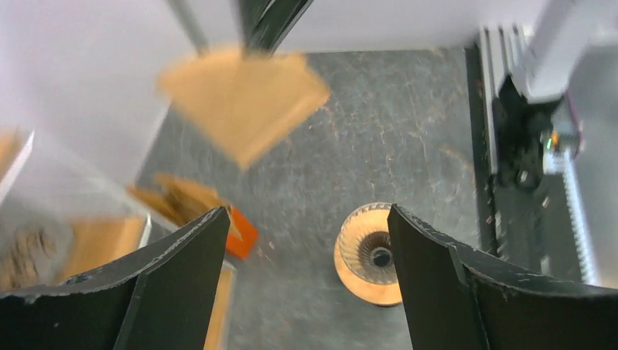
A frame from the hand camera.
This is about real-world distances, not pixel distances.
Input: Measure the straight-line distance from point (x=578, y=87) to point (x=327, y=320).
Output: 65.3 cm.
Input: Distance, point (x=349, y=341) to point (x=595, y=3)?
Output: 53.3 cm.
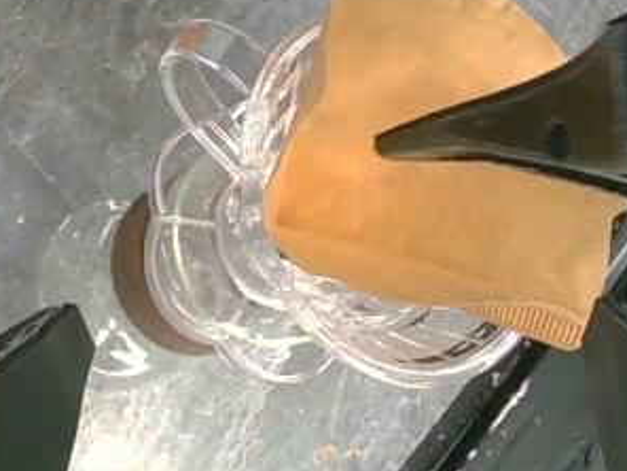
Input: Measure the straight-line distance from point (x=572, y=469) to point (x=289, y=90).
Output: 39.7 cm.
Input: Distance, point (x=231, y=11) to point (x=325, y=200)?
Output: 29.9 cm.
